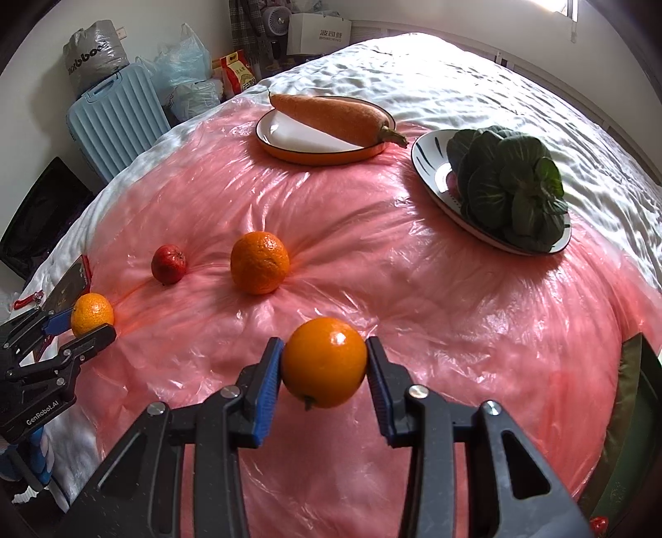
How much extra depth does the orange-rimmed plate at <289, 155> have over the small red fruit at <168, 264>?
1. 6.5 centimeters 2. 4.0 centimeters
1.
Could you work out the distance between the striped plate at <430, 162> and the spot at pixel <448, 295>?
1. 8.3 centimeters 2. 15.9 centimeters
2.
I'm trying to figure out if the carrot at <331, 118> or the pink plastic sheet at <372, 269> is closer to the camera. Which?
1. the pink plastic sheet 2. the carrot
1.
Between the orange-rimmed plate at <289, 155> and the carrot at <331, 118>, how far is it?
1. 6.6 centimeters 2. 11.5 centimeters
1.
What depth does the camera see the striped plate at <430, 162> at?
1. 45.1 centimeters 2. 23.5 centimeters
2.
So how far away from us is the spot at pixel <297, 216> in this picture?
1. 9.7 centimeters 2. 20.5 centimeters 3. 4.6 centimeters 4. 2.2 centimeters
2.
